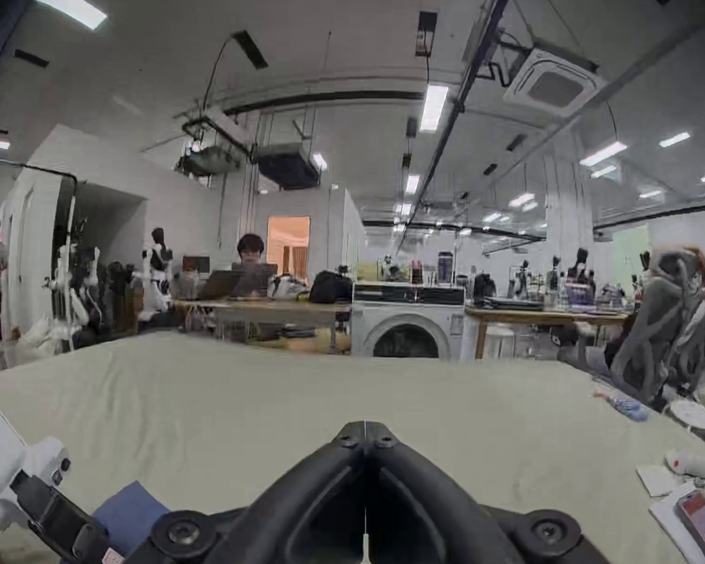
> Estimate the camera's range to the spot at pixel 215,259. Use a full sentence.
The distance from the camera to the spot at pixel 215,259 is 5.77 metres.
> How far are the spot at pixel 554,231 and the spot at pixel 560,157 from each other? Use a full sentence.
The spot at pixel 560,157 lies at a distance from the spot at pixel 554,231 of about 2.01 metres.
> Say the depth of the spot at pixel 539,347. Use a full sentence.
The distance from the camera to the spot at pixel 539,347 is 3.30 metres.
> I want to know how far the spot at pixel 551,275 is from the camera. Use a full sentence.
The spot at pixel 551,275 lies at roughly 4.31 metres from the camera.
> How far is the spot at pixel 163,401 from where the picture was taken? Use a full sentence.
The spot at pixel 163,401 has a depth from the camera of 0.48 metres.
> the spot at pixel 515,350 or the spot at pixel 554,231 nearer to camera
Use a full sentence.
Looking at the spot at pixel 515,350 and the spot at pixel 554,231, what sits nearer the lens is the spot at pixel 515,350.
> Work out how far the spot at pixel 560,157 is from the camera's viewpoint. Use a full sentence.
The spot at pixel 560,157 lies at roughly 4.83 metres from the camera.
> Between the spot at pixel 215,259 and the spot at pixel 551,275, what's the distance? Use a full sentence.
The distance separating the spot at pixel 215,259 and the spot at pixel 551,275 is roughly 7.37 metres.
